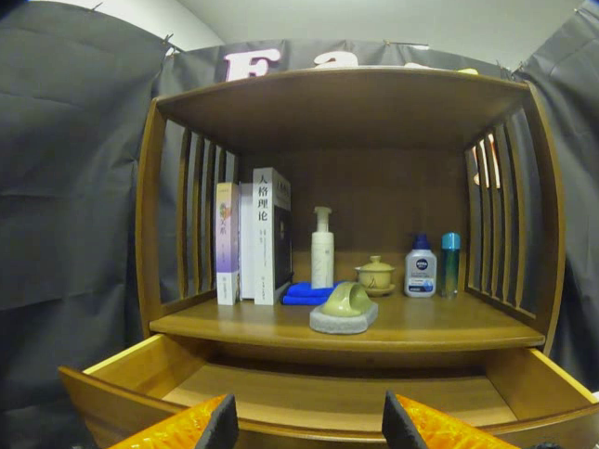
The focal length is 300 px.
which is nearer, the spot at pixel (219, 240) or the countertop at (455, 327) The countertop at (455, 327).
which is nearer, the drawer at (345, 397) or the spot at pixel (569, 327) The drawer at (345, 397).
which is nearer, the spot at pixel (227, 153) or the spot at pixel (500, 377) The spot at pixel (500, 377).
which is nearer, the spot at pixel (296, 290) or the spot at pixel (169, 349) The spot at pixel (169, 349).
